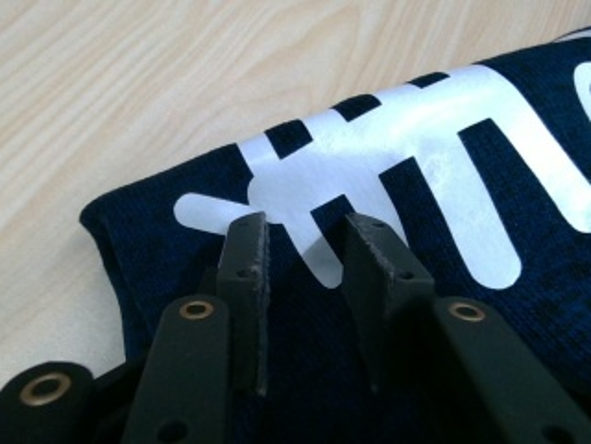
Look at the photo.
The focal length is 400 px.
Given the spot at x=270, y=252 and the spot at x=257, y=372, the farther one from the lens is the spot at x=270, y=252.
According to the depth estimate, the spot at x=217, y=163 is 120mm from the camera.
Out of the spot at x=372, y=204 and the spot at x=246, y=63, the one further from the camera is the spot at x=246, y=63.
